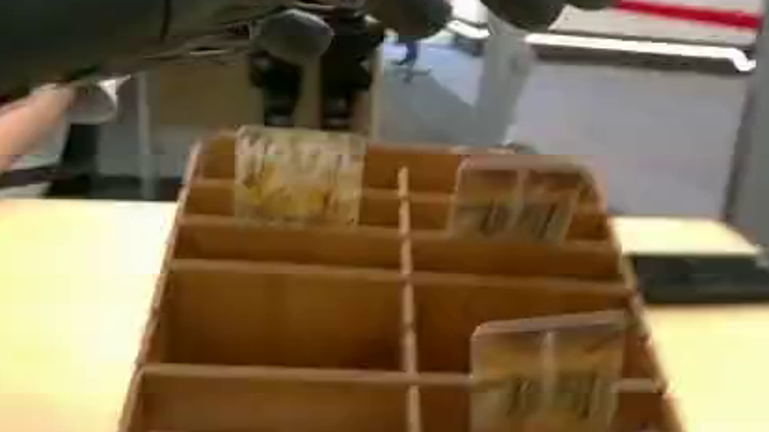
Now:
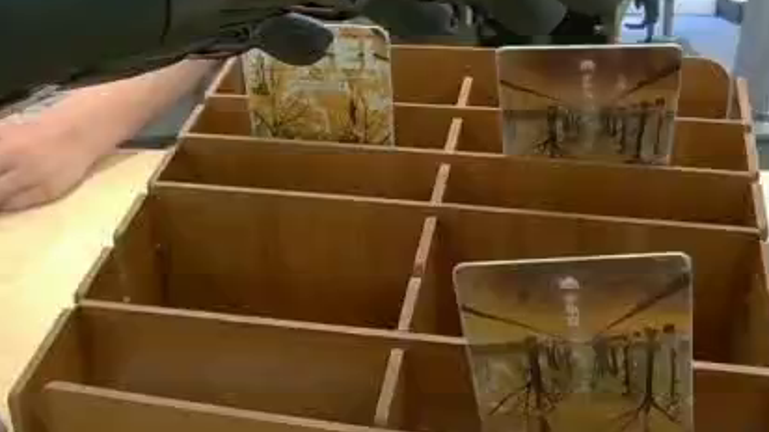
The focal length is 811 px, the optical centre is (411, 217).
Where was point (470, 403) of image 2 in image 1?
[465, 423]
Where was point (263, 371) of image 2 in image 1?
[303, 412]
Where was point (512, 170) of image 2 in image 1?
[460, 248]
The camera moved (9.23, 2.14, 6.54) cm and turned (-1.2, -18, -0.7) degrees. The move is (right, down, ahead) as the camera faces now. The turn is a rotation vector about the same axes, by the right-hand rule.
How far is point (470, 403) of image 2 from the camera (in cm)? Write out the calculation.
In image 1: (465, 423)
Lens distortion: small
With the camera's turn undone = (465, 423) rotated by (1.2, 18, 0.7) degrees = (732, 422)
Shift in x = 732 - 470 = 262 px
Pixels from centre = 732 - 411 = 321 px
Depth = (focal length · move right - pixels from centre · move ahead) / shift = (811 · 9.23 - 321 · 6.54) / 262 = (7485.53 - 2099.34) / 262 = 5386.19 / 262 = 20.6 cm
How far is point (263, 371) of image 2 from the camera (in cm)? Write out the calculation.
In image 1: (303, 412)
Lens distortion: small
With the camera's turn undone = (303, 412) rotated by (1.2, 18, 0.7) degrees = (558, 396)
Shift in x = 558 - 263 = 295 px
Pixels from centre = 558 - 411 = 147 px
Depth = (focal length · move right - pixels from centre · move ahead) / shift = (811 · 9.23 - 147 · 6.54) / 295 = (7485.53 - 961.38) / 295 = 6524.15 / 295 = 22.1 cm
